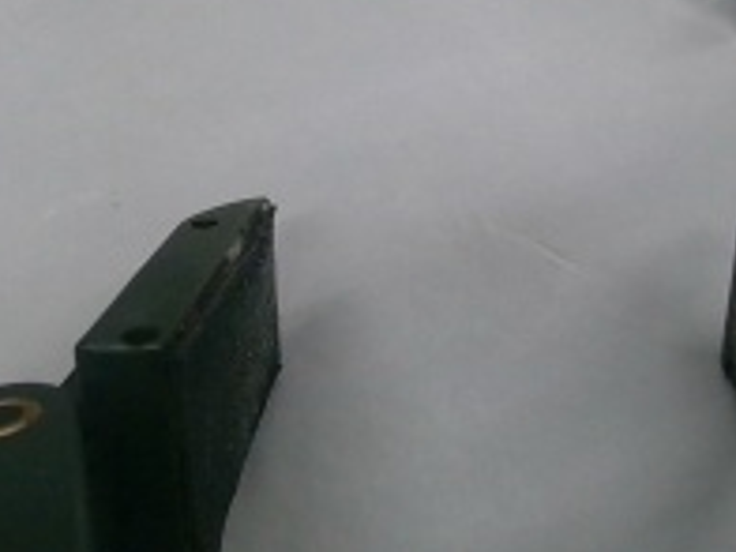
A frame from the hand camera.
**What's the distance to the surface at (x=43, y=204) from the camera position? Reply in plain English.**
In camera coordinates, the surface at (x=43, y=204) has a depth of 12.5 centimeters.

**Tell me by how much the surface at (x=384, y=182) is farther from the camera than the surface at (x=144, y=482). Reply in plain English.**
Seen from the camera, the surface at (x=384, y=182) lies further off than the surface at (x=144, y=482) by about 5.6 centimeters.

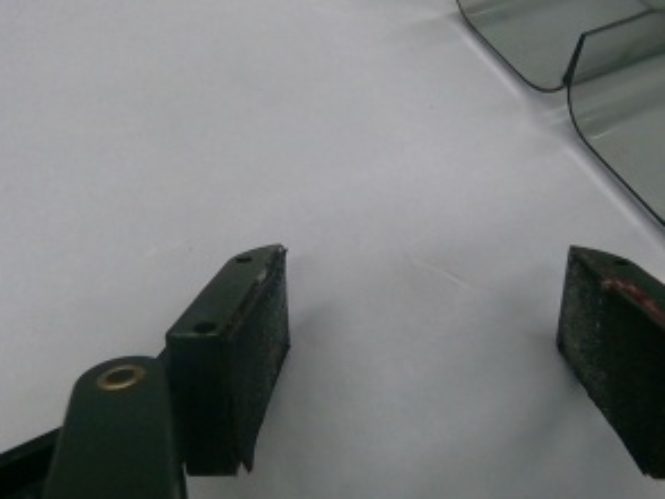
**What's the distance to the surface at (x=523, y=320) from the camera position? Reply in plain English.**
In camera coordinates, the surface at (x=523, y=320) has a depth of 10.7 centimeters.

**Tell me by how much the surface at (x=316, y=132) is farther from the camera than the surface at (x=604, y=438). Reply in plain English.**
Seen from the camera, the surface at (x=316, y=132) lies further off than the surface at (x=604, y=438) by about 4.9 centimeters.

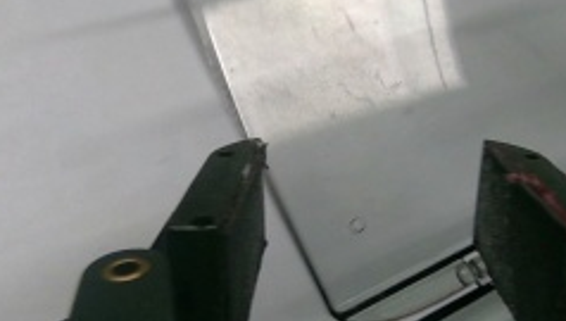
**What's the distance to the surface at (x=8, y=255) from the camera position? Reply in plain English.**
In camera coordinates, the surface at (x=8, y=255) has a depth of 15.1 centimeters.

**Tell me by how much the surface at (x=120, y=91) is farther from the camera than the surface at (x=103, y=208). Reply in plain English.**
Seen from the camera, the surface at (x=120, y=91) lies further off than the surface at (x=103, y=208) by about 2.7 centimeters.

